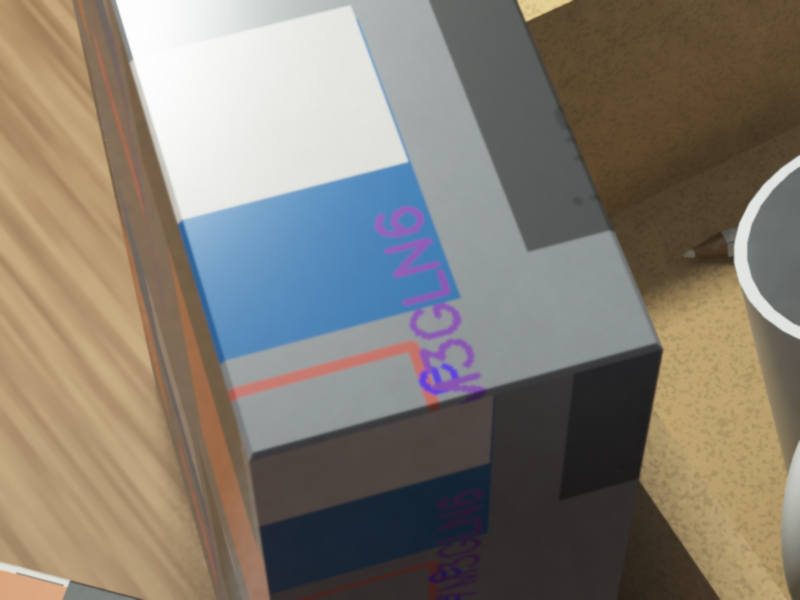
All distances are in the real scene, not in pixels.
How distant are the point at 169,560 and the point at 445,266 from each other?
12.93 inches

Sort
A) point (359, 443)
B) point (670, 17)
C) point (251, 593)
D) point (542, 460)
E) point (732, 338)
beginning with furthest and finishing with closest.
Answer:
1. point (732, 338)
2. point (670, 17)
3. point (251, 593)
4. point (542, 460)
5. point (359, 443)

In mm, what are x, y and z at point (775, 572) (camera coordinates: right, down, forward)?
(103, 75, 609)

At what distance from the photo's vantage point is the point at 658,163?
25.90 inches

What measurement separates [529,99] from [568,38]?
263 millimetres

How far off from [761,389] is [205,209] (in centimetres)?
35.6

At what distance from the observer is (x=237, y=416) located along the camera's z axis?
29.3cm

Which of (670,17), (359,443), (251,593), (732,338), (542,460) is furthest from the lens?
(732,338)

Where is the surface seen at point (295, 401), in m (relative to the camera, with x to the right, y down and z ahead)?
(-0.014, 0.013, 0.294)

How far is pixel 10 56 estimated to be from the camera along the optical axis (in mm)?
706

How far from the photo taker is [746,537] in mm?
614

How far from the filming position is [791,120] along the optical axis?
68.0 centimetres

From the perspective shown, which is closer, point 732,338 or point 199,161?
point 199,161

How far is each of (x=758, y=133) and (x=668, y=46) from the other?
0.263 feet

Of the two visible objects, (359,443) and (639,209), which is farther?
(639,209)

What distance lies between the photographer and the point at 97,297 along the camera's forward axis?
0.660 meters

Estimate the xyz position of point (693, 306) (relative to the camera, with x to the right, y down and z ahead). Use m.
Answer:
(0.087, 0.002, 0.653)

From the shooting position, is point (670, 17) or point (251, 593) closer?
point (251, 593)

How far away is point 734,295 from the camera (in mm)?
655

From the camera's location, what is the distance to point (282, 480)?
29.7 centimetres

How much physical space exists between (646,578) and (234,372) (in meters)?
0.245

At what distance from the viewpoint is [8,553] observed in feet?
2.025

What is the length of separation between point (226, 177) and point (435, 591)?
0.252 ft
